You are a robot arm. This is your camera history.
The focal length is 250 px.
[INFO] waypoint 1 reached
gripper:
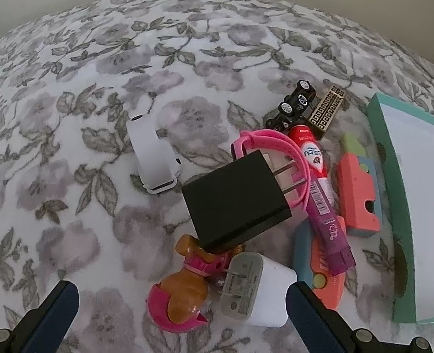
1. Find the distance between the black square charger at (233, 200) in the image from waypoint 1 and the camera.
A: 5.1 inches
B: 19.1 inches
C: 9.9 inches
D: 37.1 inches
A
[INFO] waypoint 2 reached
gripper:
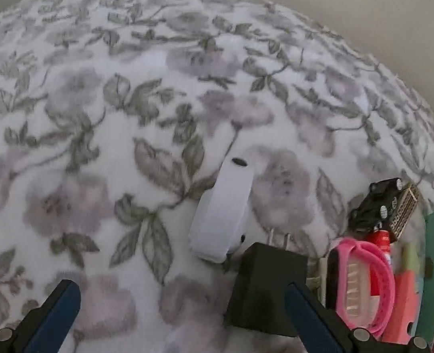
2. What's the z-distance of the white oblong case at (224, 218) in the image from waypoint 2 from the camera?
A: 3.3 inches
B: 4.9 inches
B
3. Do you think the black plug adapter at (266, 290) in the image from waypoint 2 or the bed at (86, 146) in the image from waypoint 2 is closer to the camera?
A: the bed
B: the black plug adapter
B
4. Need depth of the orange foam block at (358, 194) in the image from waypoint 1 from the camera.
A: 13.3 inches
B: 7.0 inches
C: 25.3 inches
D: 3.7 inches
B
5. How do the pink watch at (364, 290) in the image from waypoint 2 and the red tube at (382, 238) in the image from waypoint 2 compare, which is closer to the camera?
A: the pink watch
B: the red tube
A
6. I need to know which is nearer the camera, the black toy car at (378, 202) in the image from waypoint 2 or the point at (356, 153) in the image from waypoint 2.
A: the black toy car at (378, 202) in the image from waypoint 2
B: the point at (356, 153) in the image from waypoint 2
A
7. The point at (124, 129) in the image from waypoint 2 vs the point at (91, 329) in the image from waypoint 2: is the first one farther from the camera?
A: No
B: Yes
B
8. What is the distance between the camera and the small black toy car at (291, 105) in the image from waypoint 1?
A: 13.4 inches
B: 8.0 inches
B
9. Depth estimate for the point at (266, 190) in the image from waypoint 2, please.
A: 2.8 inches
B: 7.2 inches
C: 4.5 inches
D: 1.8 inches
B
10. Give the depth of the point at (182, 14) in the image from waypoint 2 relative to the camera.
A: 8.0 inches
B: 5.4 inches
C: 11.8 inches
C
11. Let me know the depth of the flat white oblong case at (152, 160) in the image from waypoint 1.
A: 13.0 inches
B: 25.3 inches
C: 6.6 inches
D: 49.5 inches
C
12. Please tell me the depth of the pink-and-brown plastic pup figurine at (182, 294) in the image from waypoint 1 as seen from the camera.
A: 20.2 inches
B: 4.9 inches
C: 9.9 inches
B
